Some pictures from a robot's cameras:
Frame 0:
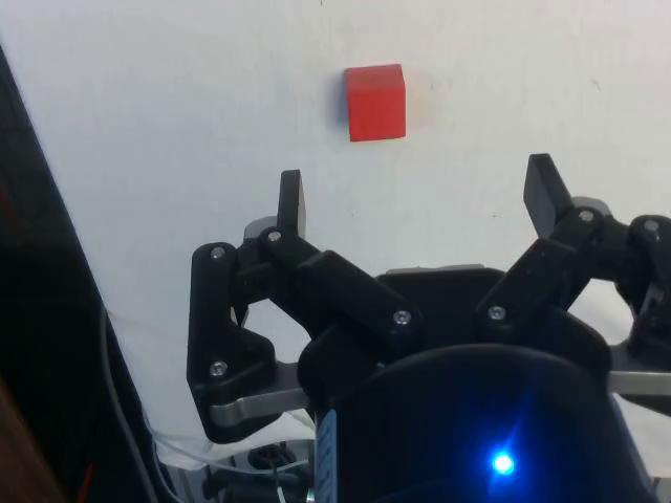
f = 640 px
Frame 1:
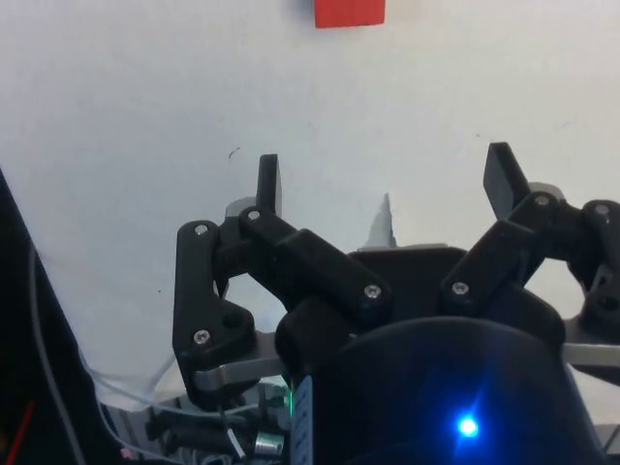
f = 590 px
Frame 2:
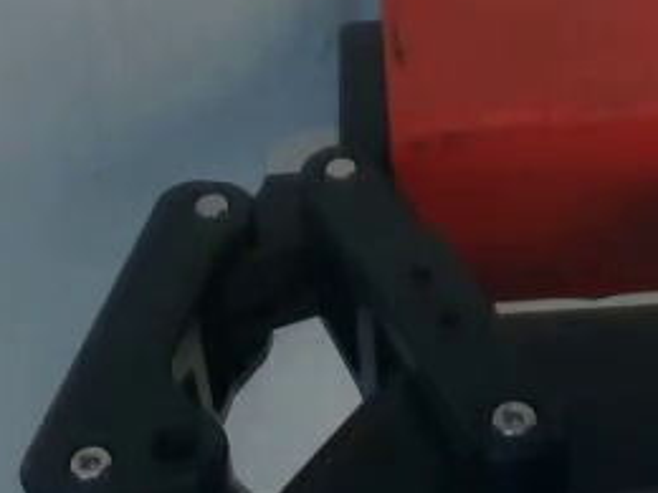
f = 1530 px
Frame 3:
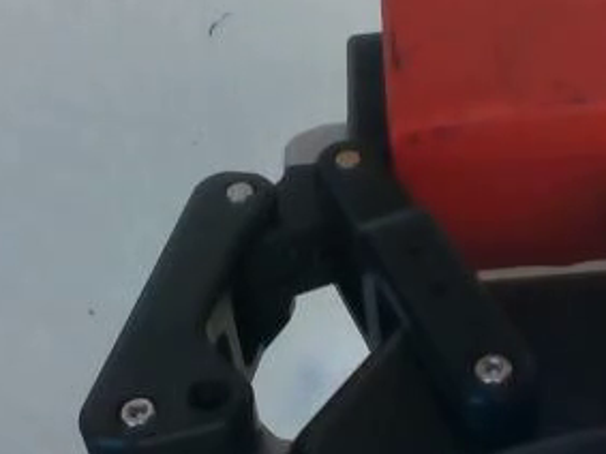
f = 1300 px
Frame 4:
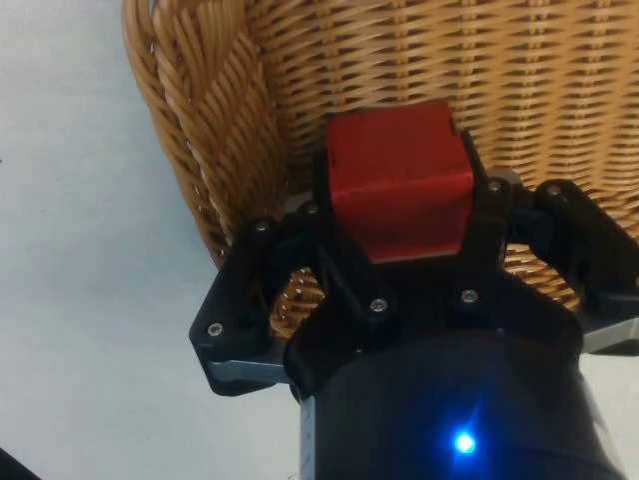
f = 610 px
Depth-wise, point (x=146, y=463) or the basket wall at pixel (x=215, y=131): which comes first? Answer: the basket wall at pixel (x=215, y=131)
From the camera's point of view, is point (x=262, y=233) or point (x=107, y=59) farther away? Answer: point (x=107, y=59)
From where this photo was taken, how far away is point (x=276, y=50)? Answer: 22.9 cm
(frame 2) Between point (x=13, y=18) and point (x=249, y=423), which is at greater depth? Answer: point (x=249, y=423)
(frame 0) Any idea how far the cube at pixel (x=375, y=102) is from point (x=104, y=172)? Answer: 29.2 cm
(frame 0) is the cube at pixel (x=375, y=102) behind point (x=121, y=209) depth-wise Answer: no
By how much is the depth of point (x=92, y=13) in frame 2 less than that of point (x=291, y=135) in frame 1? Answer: 26.3 cm
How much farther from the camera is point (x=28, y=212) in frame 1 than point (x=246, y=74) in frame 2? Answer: 31.3 cm
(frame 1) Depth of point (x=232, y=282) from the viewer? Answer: 67.2 cm
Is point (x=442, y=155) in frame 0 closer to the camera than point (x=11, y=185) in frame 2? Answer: no
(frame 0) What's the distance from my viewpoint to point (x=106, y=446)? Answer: 117.2 cm
